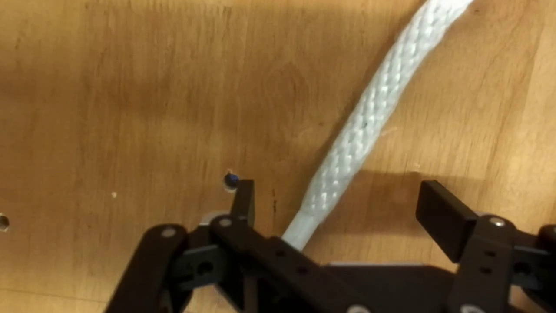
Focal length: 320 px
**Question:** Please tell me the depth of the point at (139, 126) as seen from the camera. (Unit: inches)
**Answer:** 6.7 inches

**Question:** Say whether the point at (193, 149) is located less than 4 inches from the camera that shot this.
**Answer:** no

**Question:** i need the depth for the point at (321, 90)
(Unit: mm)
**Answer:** 166 millimeters

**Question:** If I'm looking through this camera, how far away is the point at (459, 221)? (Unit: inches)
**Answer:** 5.0 inches

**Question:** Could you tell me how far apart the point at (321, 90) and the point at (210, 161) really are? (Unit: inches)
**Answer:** 2.8 inches

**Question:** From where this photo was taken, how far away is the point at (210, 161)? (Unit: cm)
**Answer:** 17.3 centimeters

